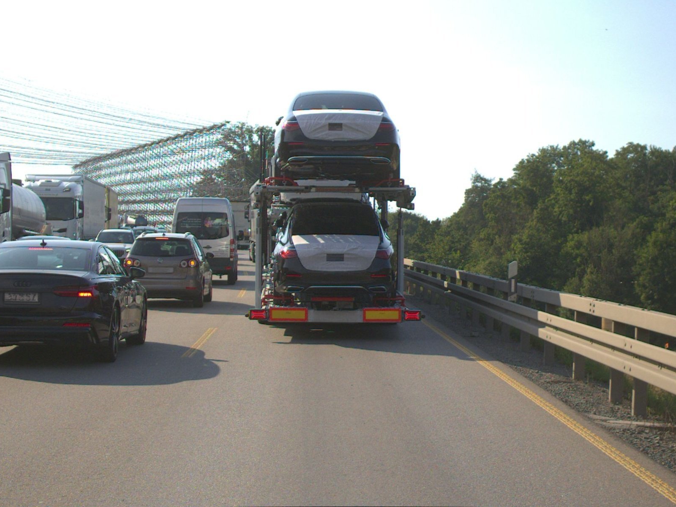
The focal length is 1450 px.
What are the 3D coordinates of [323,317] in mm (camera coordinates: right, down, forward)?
(-213, 916, 20949)

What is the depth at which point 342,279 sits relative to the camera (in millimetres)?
20796

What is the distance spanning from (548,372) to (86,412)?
21.4 feet

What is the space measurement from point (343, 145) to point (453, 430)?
31.7 feet

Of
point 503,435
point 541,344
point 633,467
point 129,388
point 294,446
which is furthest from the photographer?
point 541,344

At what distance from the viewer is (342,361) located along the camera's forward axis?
17.7m

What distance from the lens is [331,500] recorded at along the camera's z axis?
27.4 ft

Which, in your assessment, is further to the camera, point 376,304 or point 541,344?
point 376,304

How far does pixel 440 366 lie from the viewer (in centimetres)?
1729

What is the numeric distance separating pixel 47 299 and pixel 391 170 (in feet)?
24.3

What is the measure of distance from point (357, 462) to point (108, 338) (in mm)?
6723

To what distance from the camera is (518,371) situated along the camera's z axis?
16682mm

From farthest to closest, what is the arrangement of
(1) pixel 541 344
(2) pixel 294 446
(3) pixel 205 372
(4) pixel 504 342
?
(4) pixel 504 342, (1) pixel 541 344, (3) pixel 205 372, (2) pixel 294 446

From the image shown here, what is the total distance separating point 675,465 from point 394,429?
8.32 ft

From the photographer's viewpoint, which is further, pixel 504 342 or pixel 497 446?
pixel 504 342

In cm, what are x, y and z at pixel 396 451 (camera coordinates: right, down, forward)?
(41, 139, 1027)

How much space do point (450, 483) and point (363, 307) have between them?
1355 centimetres

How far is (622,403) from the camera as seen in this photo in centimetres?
1416

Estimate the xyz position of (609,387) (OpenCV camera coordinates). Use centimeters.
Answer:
(297, 146, 1582)

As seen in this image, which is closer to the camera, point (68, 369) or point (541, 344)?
point (68, 369)

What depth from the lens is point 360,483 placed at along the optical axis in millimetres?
9024

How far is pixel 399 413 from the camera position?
12605 millimetres

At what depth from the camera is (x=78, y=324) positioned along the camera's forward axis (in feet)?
52.1
